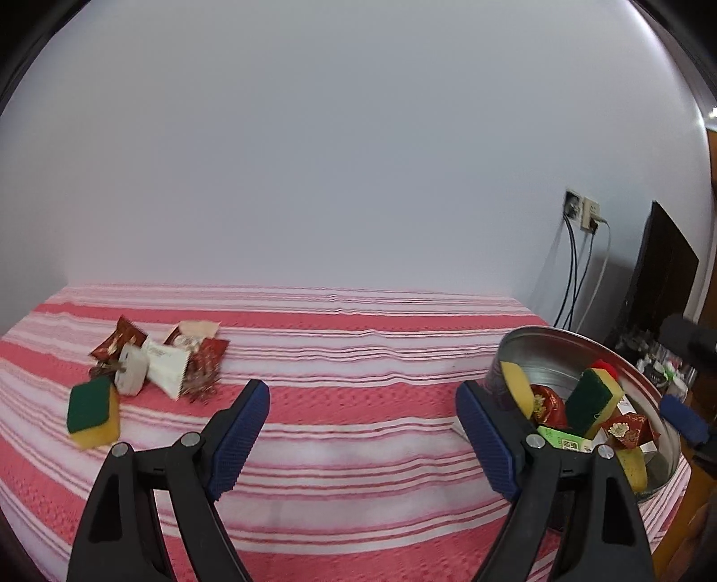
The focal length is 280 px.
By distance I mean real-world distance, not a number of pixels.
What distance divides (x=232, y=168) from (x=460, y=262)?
47.4 centimetres

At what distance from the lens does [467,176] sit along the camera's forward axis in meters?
0.471

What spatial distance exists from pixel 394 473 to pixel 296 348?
19.7 centimetres

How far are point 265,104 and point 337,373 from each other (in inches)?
17.09

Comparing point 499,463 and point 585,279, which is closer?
point 499,463

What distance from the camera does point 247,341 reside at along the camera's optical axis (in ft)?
1.076

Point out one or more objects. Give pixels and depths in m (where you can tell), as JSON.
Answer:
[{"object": "white plug adapter", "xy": [131, 370], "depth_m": 0.199}, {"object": "red-and-white striped cloth", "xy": [340, 430], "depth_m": 0.224}, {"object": "white sachet", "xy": [165, 366], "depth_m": 0.218}, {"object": "round metal tin", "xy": [596, 353]}]

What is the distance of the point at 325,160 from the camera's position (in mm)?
419

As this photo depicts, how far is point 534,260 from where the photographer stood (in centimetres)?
57.7

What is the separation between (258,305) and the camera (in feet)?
1.385

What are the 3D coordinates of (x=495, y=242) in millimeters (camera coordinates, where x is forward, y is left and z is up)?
(540, -293, 129)

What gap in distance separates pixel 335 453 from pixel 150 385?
20.7cm

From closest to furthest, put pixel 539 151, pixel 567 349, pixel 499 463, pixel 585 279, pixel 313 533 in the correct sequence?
pixel 499 463 → pixel 313 533 → pixel 567 349 → pixel 539 151 → pixel 585 279

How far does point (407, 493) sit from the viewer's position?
16.8cm

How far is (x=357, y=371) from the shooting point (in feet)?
0.998

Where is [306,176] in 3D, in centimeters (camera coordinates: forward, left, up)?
(42.5, 9.2, 21.2)

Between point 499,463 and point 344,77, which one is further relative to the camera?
point 344,77

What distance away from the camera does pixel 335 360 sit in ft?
1.045
